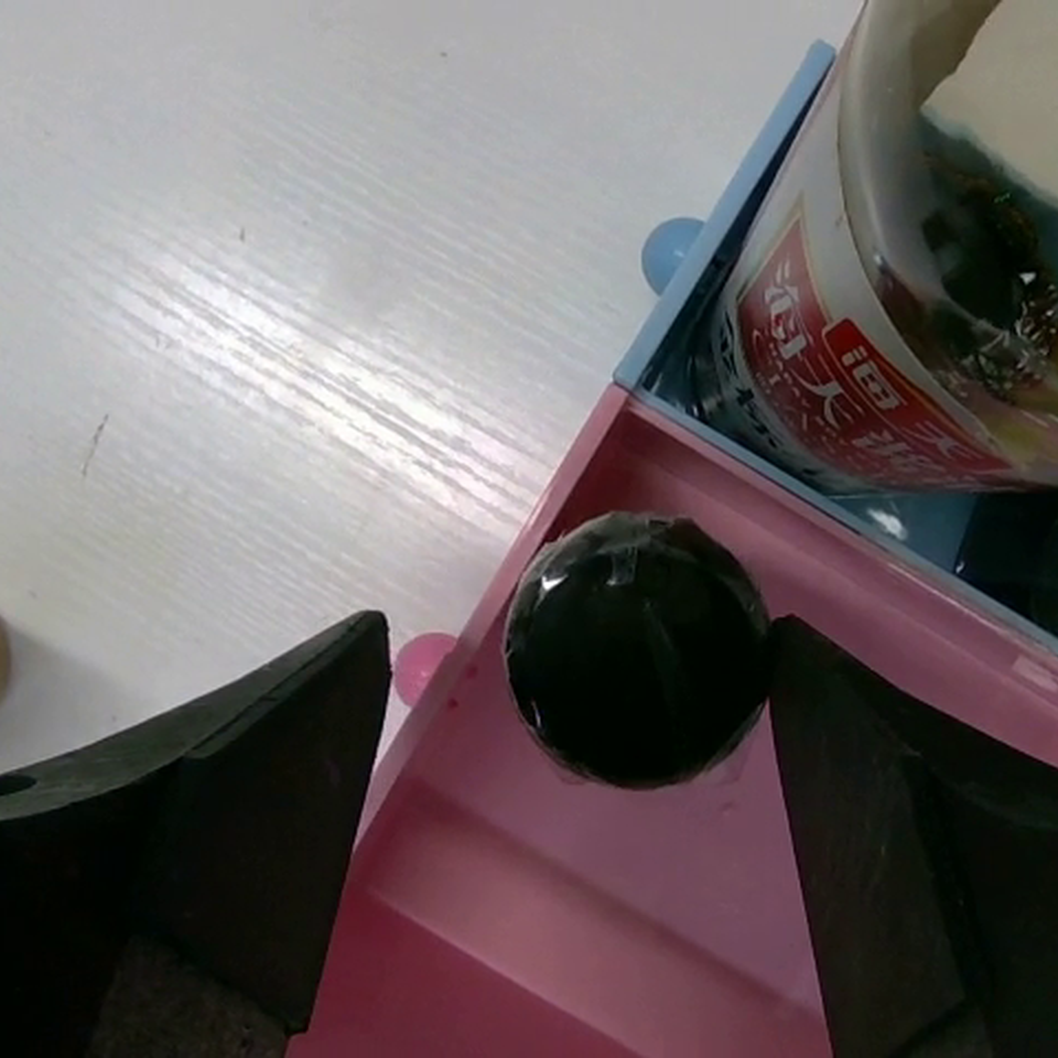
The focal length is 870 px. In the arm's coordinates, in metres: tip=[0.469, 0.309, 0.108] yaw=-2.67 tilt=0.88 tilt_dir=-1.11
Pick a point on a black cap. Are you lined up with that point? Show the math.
Black cap: pixel (640, 649)
Where the gripper would land if lowered vertically: (574, 633)
Offset right in the picture ≈ 0.009 m
Offset up in the picture ≈ 0.001 m
Picture right, in the arm's axes = (cos(yaw), sin(yaw)) = (cos(-2.67), sin(-2.67)) = (-0.891, -0.454)
Picture up, in the arm's axes = (-sin(yaw), cos(yaw)) = (0.454, -0.891)
Move = offset right × picture right + offset up × picture up = 0.009 × (-0.891, -0.454) + 0.001 × (0.454, -0.891) = (-0.008, -0.005) m
Target = tip + move = (0.469, 0.309) + (-0.008, -0.005) = (0.461, 0.304) m
Length of the move = √((-0.008)² + (-0.005)²) = 0.009 m
Lined up (within 0.02 m)? 0.009 < 0.02, so yes
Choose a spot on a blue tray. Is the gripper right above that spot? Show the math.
Blue tray: pixel (660, 309)
Where the gripper would land if lowered vertically: (574, 633)
Offset right in the picture ≈ 0.015 m
Offset up in the picture ≈ 0.058 m
Picture right, in the arm's axes = (cos(yaw), sin(yaw)) = (cos(-2.67), sin(-2.67)) = (-0.891, -0.454)
Picture up, in the arm's axes = (-sin(yaw), cos(yaw)) = (0.454, -0.891)
Move = offset right × picture right + offset up × picture up = 0.015 × (-0.891, -0.454) + 0.058 × (0.454, -0.891) = (0.013, -0.058) m
Target = tip + move = (0.469, 0.309) + (0.013, -0.058) = (0.482, 0.251) m
Length of the move = √(0.013² + (-0.058)²) = 0.059 m
Lined up (within 0.02 m)? 0.059 ≥ 0.02, so no
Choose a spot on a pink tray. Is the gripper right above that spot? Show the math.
Pink tray: pixel (545, 926)
Where the gripper would land if lowered vertically: (574, 633)
Offset right in the picture ≈ -0.011 m
Offset up in the picture ≈ -0.091 m
Picture right, in the arm's axes = (cos(yaw), sin(yaw)) = (cos(-2.67), sin(-2.67)) = (-0.891, -0.454)
Picture up, in the arm's axes = (-sin(yaw), cos(yaw)) = (0.454, -0.891)
Move = offset right × picture right + offset up × picture up = -0.011 × (-0.891, -0.454) + (-0.091) × (0.454, -0.891) = (-0.032, 0.086) m
Target = tip + move = (0.469, 0.309) + (-0.032, 0.086) = (0.437, 0.395) m
Length of the move = √((-0.032)² + 0.086²) = 0.092 m
Lined up (within 0.02 m)? 0.092 ≥ 0.02, so no
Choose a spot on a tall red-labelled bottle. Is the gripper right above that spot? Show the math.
Tall red-labelled bottle: pixel (920, 378)
Where the gripper would land if lowered vertically: (574, 633)
Offset right in the picture ≈ 0.036 m
Offset up in the picture ≈ 0.033 m
Picture right, in the arm's axes = (cos(yaw), sin(yaw)) = (cos(-2.67), sin(-2.67)) = (-0.891, -0.454)
Picture up, in the arm's axes = (-sin(yaw), cos(yaw)) = (0.454, -0.891)
Move = offset right × picture right + offset up × picture up = 0.036 × (-0.891, -0.454) + 0.033 × (0.454, -0.891) = (-0.017, -0.046) m
Target = tip + move = (0.469, 0.309) + (-0.017, -0.046) = (0.452, 0.263) m
Length of the move = √((-0.017)² + (-0.046)²) = 0.049 m
Lined up (within 0.02 m)? 0.049 ≥ 0.02, so no
